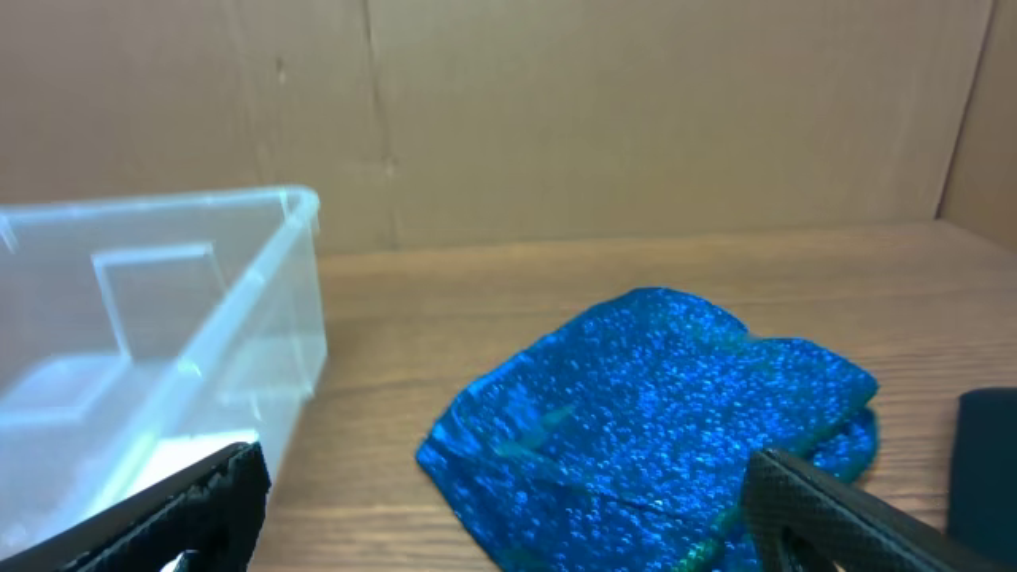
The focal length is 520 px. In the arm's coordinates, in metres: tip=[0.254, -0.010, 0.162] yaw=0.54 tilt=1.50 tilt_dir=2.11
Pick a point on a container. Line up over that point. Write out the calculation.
Container: at (164, 328)
Going straight down, the gripper lands: below the picture
Offset right in the picture ≈ -0.293 m
Offset up in the picture ≈ 0.289 m
Picture right, in the arm's axes = (cos(yaw), sin(yaw)) = (cos(0.54), sin(0.54)) = (0.858, 0.514)
Picture up, in the arm's axes = (-sin(yaw), cos(yaw)) = (-0.514, 0.858)
Move = offset right · picture right + offset up · picture up = -0.293 · (0.858, 0.514) + 0.289 · (-0.514, 0.858) = (-0.400, 0.097) m
New position = tip + move = (0.254, -0.010) + (-0.400, 0.097) = (-0.146, 0.087) m
Distance to move = √((-0.400)² + 0.097²) = 0.412 m
Lined up already (within 0.02 m)? 0.412 ≥ 0.02, so no
